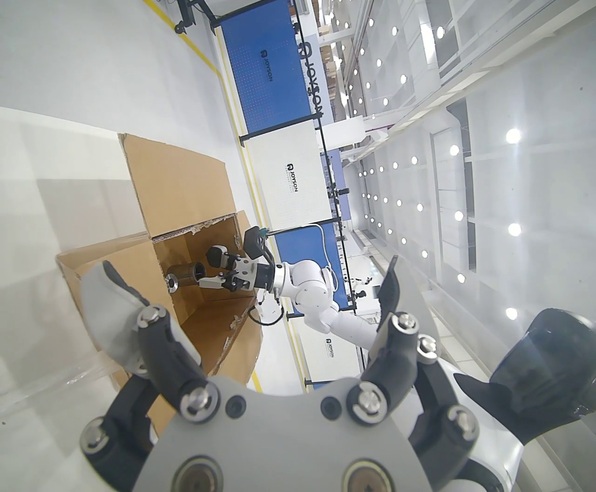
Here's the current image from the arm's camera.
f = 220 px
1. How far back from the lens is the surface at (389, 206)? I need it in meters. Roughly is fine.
7.38 m or so.
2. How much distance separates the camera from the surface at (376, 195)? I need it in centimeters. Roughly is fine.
The camera is 750 cm from the surface at (376, 195).
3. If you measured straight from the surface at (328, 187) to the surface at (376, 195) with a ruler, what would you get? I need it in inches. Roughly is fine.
Best guess: 202 in.
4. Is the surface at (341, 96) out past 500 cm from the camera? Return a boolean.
true
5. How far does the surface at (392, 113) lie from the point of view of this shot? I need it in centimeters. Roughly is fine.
About 546 cm.
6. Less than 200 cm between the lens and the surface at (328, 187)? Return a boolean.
false
